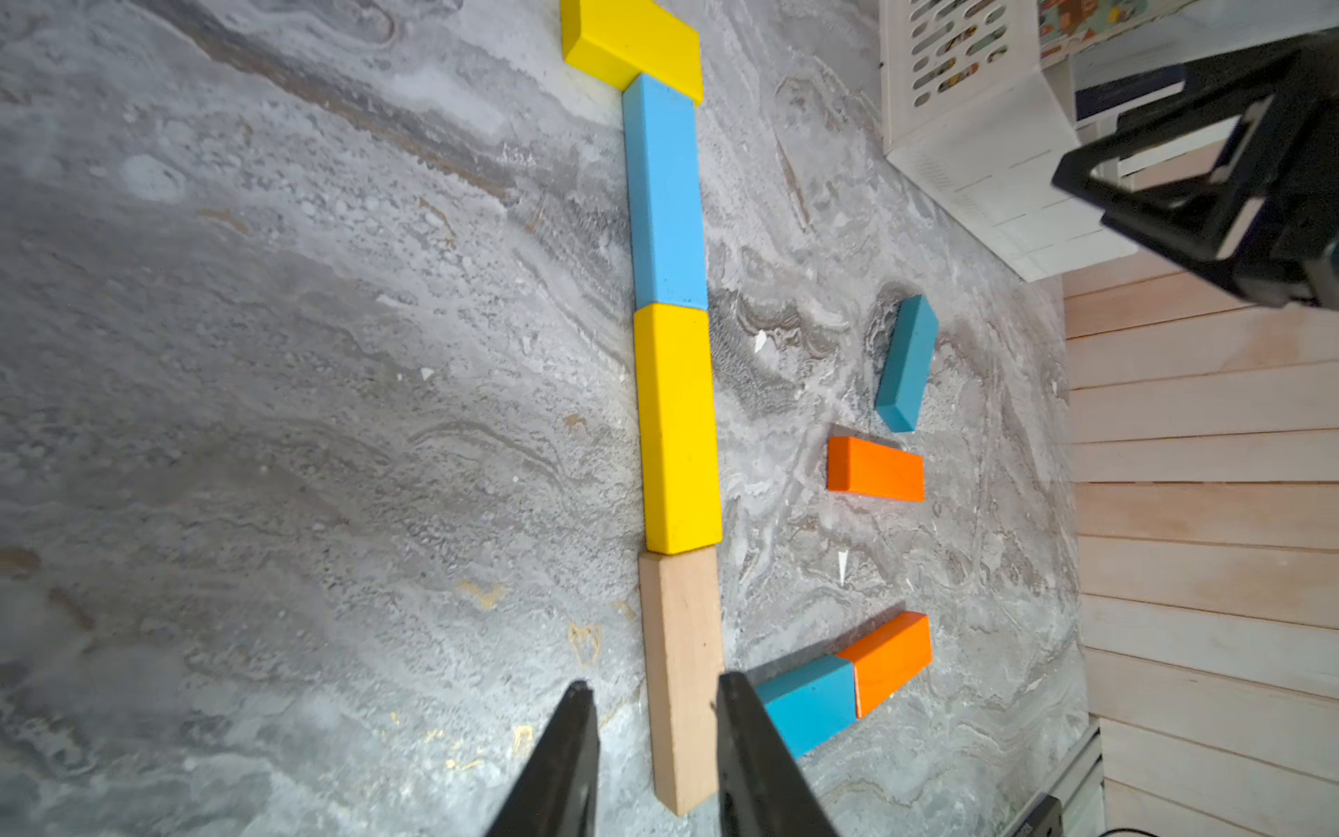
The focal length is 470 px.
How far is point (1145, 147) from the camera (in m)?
0.201
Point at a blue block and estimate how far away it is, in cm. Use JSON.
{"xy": [657, 111], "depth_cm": 18.5}
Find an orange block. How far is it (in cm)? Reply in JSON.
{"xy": [890, 655], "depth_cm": 26.8}
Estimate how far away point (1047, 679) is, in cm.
46.9
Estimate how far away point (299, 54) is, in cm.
12.8
